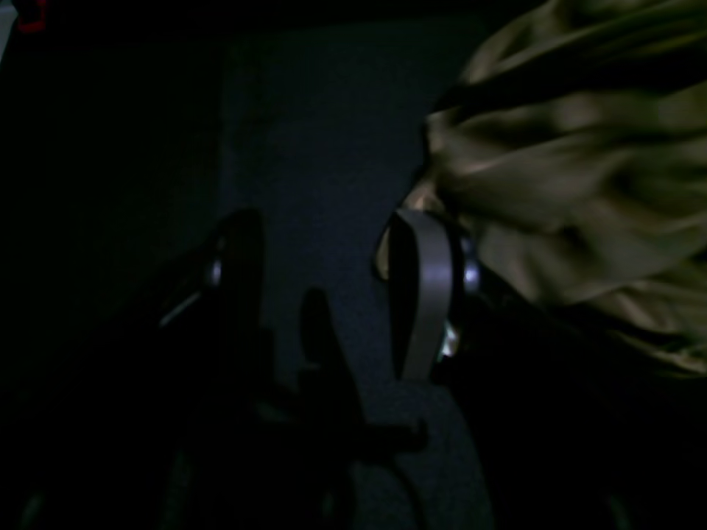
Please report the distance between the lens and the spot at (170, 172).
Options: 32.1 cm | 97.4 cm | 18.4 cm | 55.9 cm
32.1 cm
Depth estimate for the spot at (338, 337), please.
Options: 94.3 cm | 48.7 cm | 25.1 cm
25.1 cm
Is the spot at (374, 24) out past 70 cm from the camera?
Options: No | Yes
No
